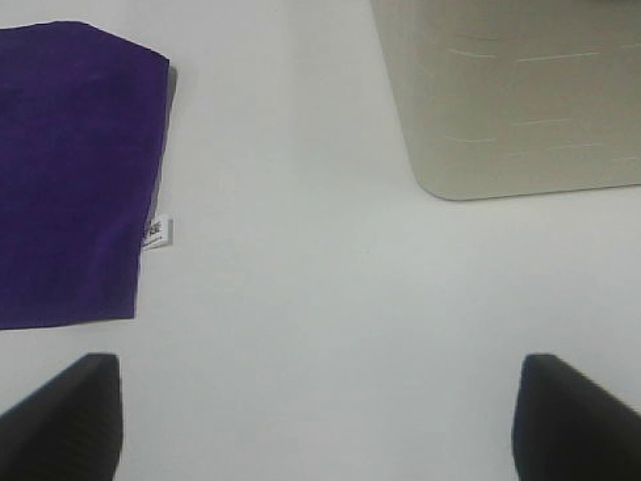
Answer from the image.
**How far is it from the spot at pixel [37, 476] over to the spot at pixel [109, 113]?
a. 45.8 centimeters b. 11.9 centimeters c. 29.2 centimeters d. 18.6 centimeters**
a.

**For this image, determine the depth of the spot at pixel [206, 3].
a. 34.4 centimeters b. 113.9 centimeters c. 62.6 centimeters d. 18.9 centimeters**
c.

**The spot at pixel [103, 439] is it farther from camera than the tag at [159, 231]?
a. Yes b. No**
b.

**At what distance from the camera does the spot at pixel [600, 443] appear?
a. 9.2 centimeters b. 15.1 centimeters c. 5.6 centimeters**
a.

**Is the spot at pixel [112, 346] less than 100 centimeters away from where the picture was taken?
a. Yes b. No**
a.

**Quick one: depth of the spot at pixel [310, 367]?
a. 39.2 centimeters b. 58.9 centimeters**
a.

